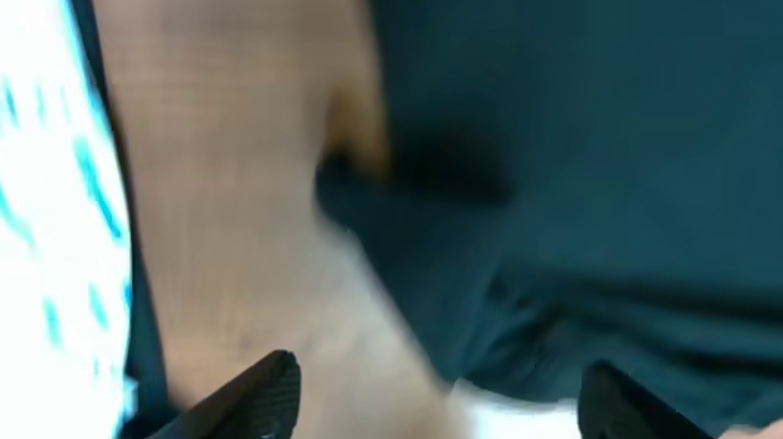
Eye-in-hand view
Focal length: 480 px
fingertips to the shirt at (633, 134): 166 millimeters
